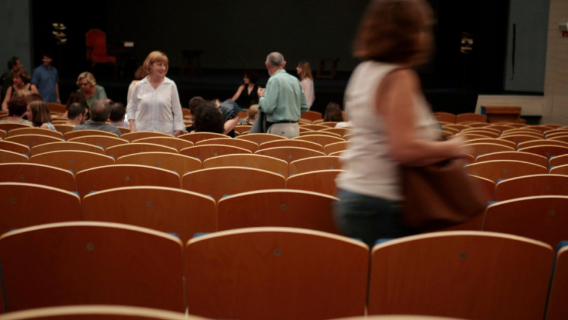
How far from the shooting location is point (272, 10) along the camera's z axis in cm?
1736

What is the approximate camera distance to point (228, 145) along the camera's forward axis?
415cm

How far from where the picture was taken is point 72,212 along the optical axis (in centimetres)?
226

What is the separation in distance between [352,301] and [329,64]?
1604cm

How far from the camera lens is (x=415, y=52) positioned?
176 cm

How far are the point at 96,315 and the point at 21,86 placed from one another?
349 inches

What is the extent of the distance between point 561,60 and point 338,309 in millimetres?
11821

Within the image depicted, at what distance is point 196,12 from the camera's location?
57.4 feet

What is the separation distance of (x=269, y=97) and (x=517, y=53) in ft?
30.8

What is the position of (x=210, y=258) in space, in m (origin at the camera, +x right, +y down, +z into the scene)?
(-0.20, 0.27, 1.58)

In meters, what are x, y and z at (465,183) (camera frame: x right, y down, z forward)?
(0.56, 0.07, 1.78)

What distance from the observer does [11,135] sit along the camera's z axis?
462 cm

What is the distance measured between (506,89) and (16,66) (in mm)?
10254

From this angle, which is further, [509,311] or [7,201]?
[7,201]

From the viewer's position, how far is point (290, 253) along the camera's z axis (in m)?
1.57

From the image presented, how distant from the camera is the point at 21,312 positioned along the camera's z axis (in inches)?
41.4

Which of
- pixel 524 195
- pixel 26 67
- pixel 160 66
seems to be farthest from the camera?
pixel 26 67

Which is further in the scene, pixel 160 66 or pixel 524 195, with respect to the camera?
pixel 160 66

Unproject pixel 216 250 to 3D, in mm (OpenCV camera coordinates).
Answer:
(-184, 249, 1567)

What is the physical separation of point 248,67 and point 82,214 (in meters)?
15.9

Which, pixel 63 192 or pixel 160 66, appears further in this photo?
pixel 160 66

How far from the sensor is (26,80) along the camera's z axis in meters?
8.98

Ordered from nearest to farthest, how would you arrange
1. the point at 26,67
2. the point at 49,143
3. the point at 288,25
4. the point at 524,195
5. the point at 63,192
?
1. the point at 63,192
2. the point at 524,195
3. the point at 49,143
4. the point at 26,67
5. the point at 288,25
